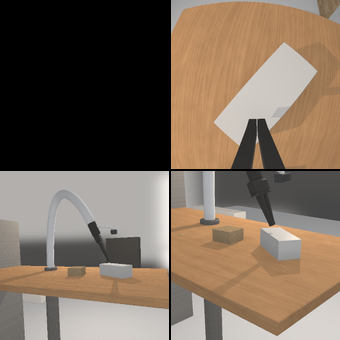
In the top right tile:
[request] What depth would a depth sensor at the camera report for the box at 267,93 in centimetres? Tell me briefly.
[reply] 15.3 centimetres, roughly.
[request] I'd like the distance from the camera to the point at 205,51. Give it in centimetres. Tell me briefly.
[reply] Its depth is about 23.2 centimetres.
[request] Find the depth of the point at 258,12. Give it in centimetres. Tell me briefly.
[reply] I'd estimate 23.7 centimetres.
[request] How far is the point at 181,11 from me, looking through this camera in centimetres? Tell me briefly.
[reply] It's about 122.5 centimetres away.
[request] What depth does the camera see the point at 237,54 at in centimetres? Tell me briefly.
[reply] The depth is 22.5 centimetres.
